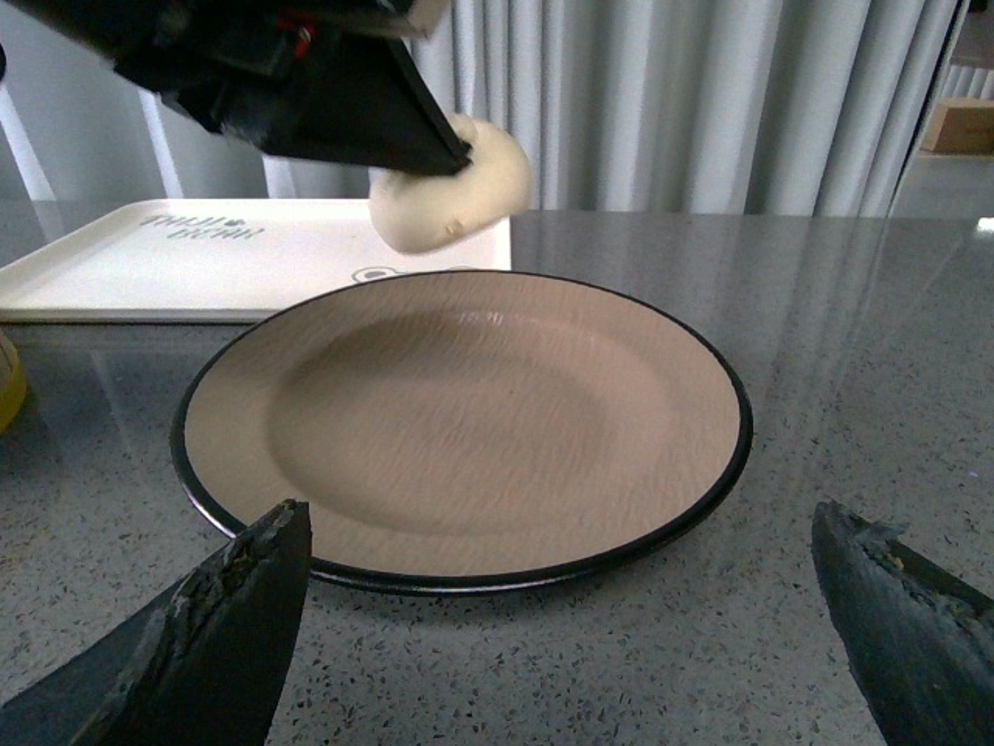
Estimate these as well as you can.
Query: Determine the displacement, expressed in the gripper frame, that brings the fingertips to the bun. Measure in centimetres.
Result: Left by 2 cm, up by 1 cm, forward by 17 cm
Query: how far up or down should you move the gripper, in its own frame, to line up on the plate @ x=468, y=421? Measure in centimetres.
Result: Down by 9 cm
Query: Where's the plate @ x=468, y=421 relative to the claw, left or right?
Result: Left
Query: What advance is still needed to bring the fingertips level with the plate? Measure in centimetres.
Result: 16 cm
